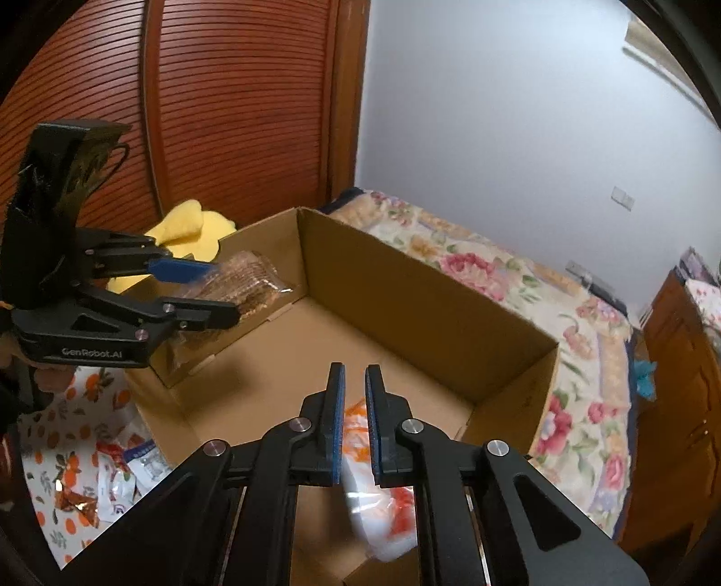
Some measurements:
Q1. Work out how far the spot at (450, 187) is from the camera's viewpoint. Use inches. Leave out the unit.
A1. 68.6

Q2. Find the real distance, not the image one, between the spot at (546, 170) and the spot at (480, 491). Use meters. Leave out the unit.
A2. 1.853

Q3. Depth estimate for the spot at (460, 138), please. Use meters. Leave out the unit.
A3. 1.495

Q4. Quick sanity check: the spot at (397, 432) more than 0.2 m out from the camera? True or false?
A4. False

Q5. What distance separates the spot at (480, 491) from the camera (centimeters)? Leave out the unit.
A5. 5.7

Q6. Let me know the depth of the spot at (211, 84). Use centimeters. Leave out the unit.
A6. 54.0

